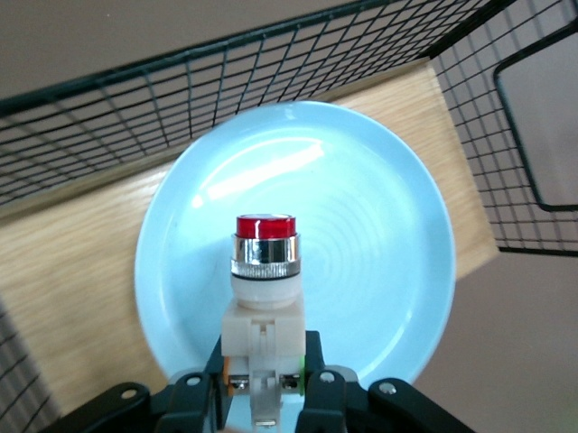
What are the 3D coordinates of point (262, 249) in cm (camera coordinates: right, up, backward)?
(-1.0, -1.0, -12.4)

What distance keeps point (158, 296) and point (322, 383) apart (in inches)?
3.92

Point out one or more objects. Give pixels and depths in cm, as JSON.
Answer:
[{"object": "red button", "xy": [264, 271], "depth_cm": 12.4}]

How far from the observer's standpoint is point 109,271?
0.607 feet

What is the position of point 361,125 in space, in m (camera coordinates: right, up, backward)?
(0.041, 0.055, -0.203)

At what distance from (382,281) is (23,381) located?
0.647 feet

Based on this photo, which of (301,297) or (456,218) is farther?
(456,218)

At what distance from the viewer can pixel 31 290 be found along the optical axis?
17.4cm

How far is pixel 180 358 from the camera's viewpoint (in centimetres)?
17.5

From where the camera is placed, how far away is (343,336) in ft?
0.679

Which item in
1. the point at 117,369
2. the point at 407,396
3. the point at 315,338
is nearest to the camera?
the point at 407,396

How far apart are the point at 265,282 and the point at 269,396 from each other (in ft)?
0.131

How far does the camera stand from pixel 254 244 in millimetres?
124

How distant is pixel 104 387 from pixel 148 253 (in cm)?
7.6

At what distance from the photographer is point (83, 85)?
10.5 centimetres

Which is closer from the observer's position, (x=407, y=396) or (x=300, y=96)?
(x=407, y=396)

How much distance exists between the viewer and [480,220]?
0.257m

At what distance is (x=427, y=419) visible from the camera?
94mm
